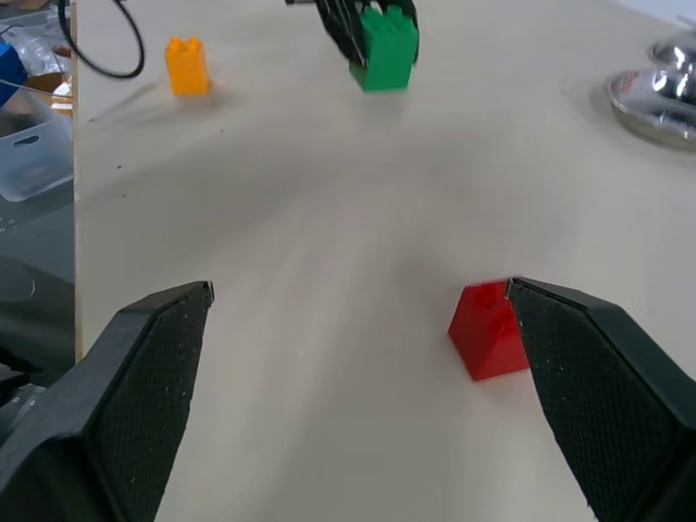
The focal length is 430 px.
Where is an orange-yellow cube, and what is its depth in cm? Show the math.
Position in the image: (185, 57)
Edges: (167, 68), (205, 63)
Size in the image = sqrt((205 - 167)^2 + (68 - 63)^2) = 38 px
Real size: about 3.3 cm
Depth = focal length * real size / size in the image = 430 * 3.3 / 38 = 37.3 cm
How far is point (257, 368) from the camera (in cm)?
20.4
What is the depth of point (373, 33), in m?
0.299
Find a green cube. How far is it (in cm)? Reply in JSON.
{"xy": [389, 32], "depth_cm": 30.2}
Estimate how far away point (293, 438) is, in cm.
18.1
